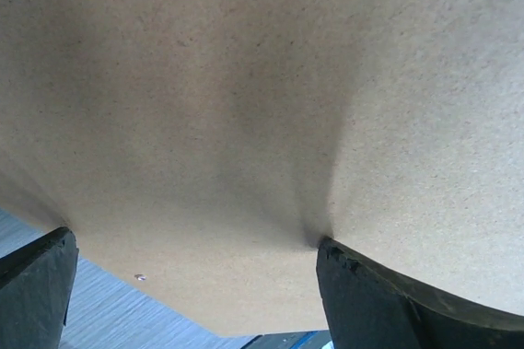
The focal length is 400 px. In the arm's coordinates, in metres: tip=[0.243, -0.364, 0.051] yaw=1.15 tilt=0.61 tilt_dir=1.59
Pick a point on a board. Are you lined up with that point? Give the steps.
Board: at (231, 110)
Going straight down, the gripper lands at: (198, 242)
Error right in the image ≈ -0.002 m
Error up in the image ≈ 0.061 m
Image right, in the arm's axes = (cos(yaw), sin(yaw)) = (cos(1.15), sin(1.15)) = (0.408, 0.913)
Image up, in the arm's axes = (-sin(yaw), cos(yaw)) = (-0.913, 0.408)
Move = error right · image right + error up · image up = -0.002 · (0.408, 0.913) + 0.061 · (-0.913, 0.408) = (-0.057, 0.023) m
Target = tip + move = (0.243, -0.364) + (-0.057, 0.023) = (0.186, -0.341) m
Distance to move = √((-0.057)² + 0.023²) = 0.061 m
Lined up (within 0.02 m)? 0.061 ≥ 0.02, so no
